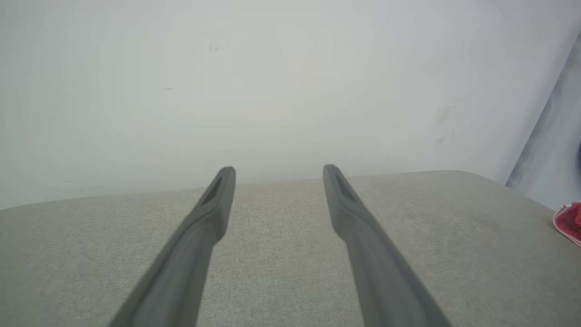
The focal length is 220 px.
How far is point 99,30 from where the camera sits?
1.442ft

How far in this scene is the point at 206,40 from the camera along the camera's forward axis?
494 millimetres

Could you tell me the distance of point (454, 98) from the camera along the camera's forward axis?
0.72 metres

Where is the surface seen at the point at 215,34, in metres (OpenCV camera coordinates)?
(-0.168, -0.272, 0.494)

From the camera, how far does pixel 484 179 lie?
555 mm

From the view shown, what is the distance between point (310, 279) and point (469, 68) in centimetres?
81.8

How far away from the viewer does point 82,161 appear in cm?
53.5

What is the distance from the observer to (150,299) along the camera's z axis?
0.05m

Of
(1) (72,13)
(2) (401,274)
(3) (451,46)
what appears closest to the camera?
(2) (401,274)

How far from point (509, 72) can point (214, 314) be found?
108.0 cm

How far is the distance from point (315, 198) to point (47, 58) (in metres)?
0.62

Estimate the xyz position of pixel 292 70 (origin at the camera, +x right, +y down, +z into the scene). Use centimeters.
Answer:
(0.7, -21.7, 56.5)

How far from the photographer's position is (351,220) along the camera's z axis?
0.07 metres

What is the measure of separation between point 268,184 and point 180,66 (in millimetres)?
336

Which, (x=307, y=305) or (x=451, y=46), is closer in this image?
(x=307, y=305)

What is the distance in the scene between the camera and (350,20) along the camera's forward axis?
55.1 centimetres

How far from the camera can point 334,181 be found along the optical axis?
9.1 centimetres

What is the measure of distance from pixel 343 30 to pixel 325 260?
1.752ft

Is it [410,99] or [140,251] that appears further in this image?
[410,99]

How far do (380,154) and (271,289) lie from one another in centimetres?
61.8

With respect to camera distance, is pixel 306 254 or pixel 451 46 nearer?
pixel 306 254

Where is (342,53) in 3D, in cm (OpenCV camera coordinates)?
(13.7, -26.7, 57.9)

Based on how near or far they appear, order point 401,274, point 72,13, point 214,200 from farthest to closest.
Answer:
1. point 72,13
2. point 214,200
3. point 401,274
